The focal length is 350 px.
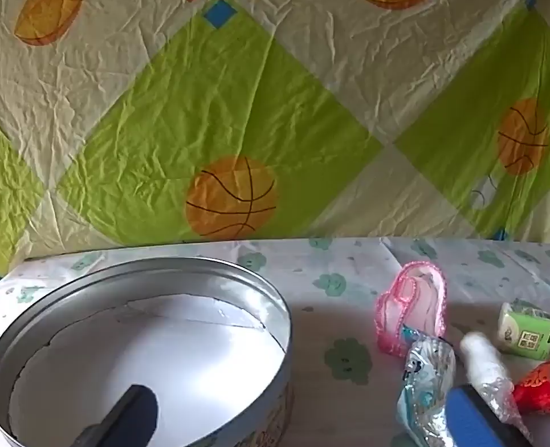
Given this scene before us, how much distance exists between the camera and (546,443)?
6.59 inches

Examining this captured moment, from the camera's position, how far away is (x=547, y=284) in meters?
0.421

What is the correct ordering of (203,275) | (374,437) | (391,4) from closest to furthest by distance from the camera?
(374,437) < (203,275) < (391,4)

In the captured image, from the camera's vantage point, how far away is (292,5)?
450mm

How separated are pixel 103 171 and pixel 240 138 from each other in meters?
0.226

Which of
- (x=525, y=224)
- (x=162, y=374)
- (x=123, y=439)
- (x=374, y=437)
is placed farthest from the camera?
(x=525, y=224)

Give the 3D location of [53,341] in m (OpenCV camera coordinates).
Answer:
(-0.240, 0.112, 0.303)

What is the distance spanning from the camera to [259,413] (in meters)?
0.179

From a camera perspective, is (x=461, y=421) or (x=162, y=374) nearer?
(x=461, y=421)

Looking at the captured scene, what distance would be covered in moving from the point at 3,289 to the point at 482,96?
894 mm

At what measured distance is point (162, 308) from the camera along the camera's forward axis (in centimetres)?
37.4

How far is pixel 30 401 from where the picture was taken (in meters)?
0.221

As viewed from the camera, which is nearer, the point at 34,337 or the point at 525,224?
the point at 34,337

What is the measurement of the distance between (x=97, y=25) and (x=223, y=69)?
227mm

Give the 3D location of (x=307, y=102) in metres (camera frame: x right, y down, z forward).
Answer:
(0.046, -0.183, 0.501)

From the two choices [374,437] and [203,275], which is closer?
[374,437]

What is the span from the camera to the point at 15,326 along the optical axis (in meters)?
0.258

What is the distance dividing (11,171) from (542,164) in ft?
3.291

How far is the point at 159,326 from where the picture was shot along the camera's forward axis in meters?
0.347

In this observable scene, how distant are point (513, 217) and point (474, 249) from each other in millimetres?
142

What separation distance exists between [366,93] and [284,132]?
0.463 feet

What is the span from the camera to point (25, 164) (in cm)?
49.2

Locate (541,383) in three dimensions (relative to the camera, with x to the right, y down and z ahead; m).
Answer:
(0.203, 0.112, 0.186)
